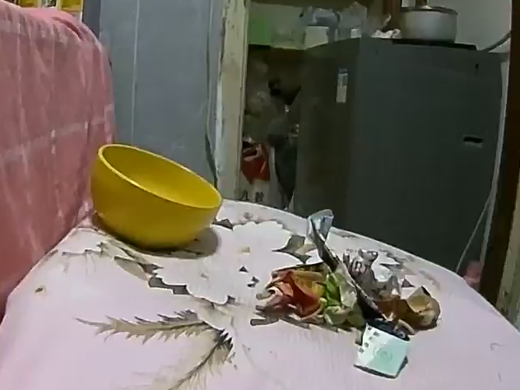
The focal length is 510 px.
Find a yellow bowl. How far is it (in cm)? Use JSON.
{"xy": [154, 201], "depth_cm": 45.3}
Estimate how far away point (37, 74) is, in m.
0.431
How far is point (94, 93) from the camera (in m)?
0.643
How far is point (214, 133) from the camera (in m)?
0.927
